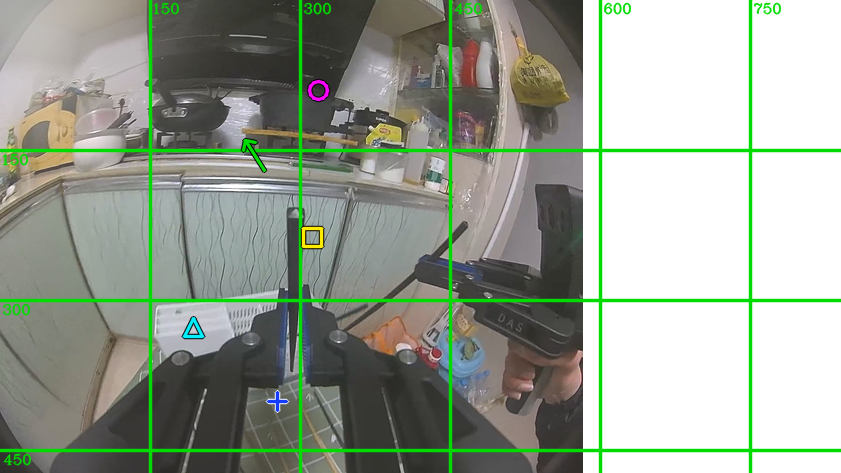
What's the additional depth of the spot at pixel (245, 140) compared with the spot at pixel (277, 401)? 0.683m
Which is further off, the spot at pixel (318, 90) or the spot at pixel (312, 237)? the spot at pixel (318, 90)
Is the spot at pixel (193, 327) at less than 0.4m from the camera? yes
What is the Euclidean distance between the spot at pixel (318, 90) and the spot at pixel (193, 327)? 1.062m
